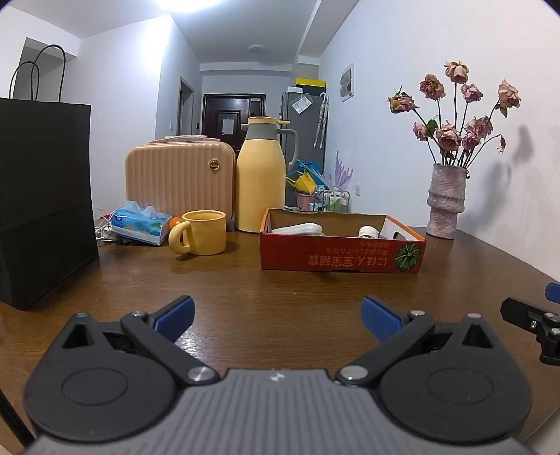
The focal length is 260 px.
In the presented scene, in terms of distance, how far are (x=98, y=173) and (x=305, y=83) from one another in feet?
9.225

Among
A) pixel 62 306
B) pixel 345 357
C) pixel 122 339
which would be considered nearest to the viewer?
pixel 122 339

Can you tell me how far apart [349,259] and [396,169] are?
1.246m

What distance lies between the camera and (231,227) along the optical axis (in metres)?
0.735

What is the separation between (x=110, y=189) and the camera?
101.26 inches

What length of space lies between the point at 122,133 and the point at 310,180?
222.2cm

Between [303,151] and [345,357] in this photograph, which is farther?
[303,151]

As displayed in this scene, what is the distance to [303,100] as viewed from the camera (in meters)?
2.950

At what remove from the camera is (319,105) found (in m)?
2.978

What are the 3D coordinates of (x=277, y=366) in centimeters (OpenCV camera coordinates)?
(-0.1, 13.8, 24.7)

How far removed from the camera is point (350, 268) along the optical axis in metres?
0.475

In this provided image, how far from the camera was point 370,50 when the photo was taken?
162.7cm

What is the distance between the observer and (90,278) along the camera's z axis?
1.259 ft

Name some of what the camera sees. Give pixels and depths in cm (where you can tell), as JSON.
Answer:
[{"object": "yellow thermos jug", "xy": [263, 175], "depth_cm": 66.1}, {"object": "black paper bag", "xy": [42, 196]}, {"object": "tissue pack", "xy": [140, 224], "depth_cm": 53.7}, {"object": "shallow red cardboard box", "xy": [341, 252], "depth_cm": 46.4}, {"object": "peach case", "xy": [179, 179], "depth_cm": 63.3}, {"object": "brown wooden table", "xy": [280, 291], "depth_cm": 40.5}]

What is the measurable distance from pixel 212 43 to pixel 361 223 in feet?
12.949

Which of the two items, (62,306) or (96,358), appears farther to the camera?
(62,306)

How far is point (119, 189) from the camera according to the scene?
2586mm

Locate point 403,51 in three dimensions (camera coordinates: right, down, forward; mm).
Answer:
(762, -1114, 1180)
